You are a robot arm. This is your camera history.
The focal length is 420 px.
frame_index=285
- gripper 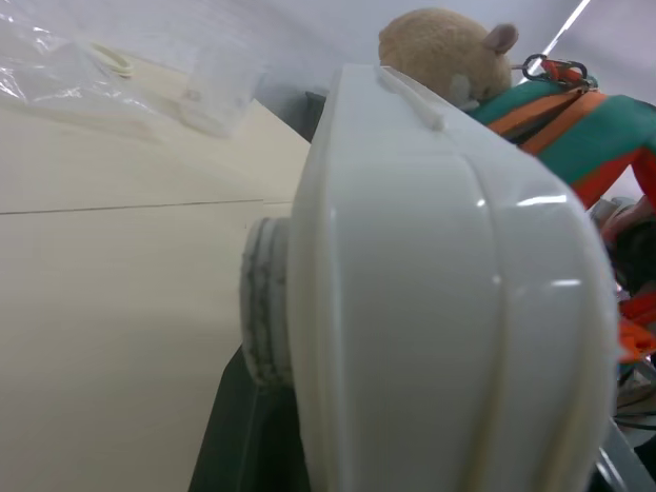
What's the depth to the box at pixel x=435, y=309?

roughly 5.7 centimeters

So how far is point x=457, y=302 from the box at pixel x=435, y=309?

roughly 0.3 centimeters

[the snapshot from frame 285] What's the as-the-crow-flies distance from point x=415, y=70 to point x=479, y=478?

roughly 20.7 centimeters

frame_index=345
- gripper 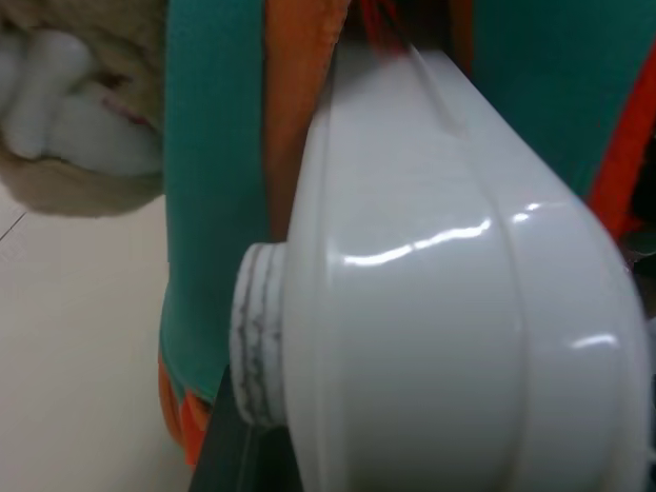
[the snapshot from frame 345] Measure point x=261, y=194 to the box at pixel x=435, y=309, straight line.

roughly 4.3 centimeters

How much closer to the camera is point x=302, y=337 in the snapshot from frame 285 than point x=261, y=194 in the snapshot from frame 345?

2.1 centimeters

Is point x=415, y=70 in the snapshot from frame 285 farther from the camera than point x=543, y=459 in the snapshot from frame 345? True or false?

true

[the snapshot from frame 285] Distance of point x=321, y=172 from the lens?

roughly 6.7 centimeters

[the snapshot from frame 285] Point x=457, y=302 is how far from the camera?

roughly 5.6 centimeters

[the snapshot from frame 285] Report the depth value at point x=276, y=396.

roughly 6.5 centimeters

